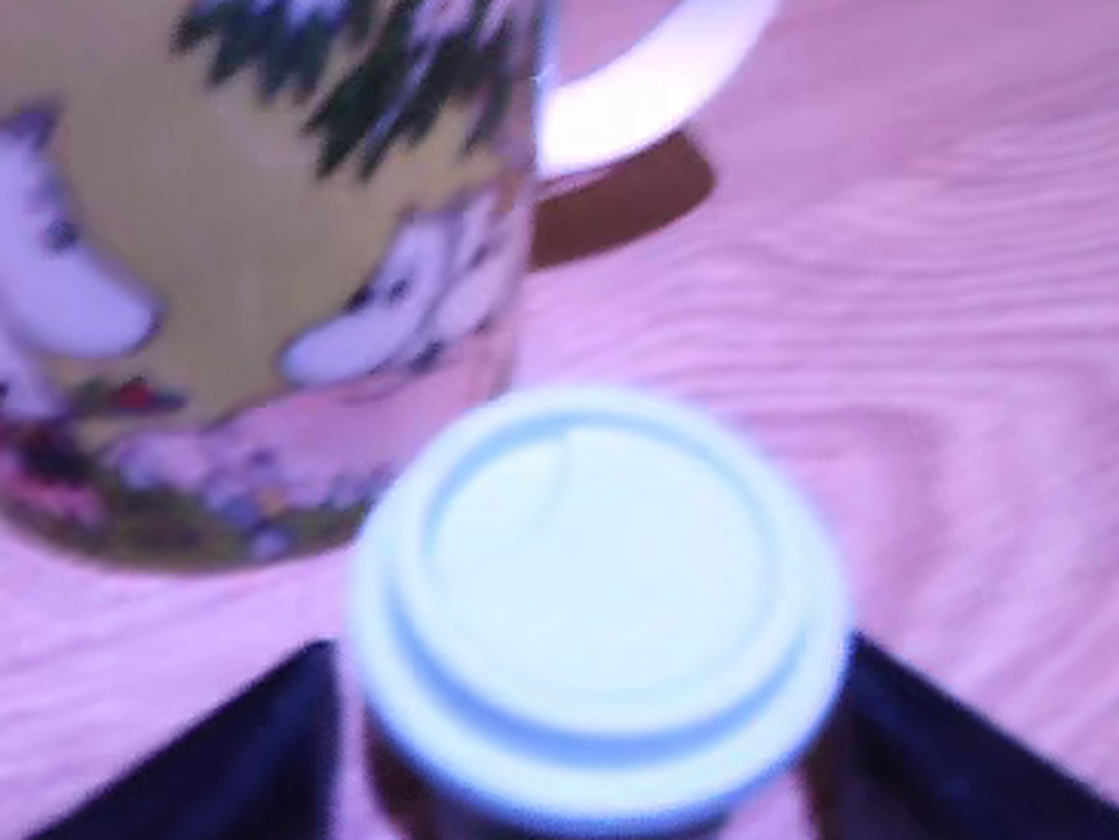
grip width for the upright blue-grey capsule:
33 millimetres
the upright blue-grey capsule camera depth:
96 millimetres
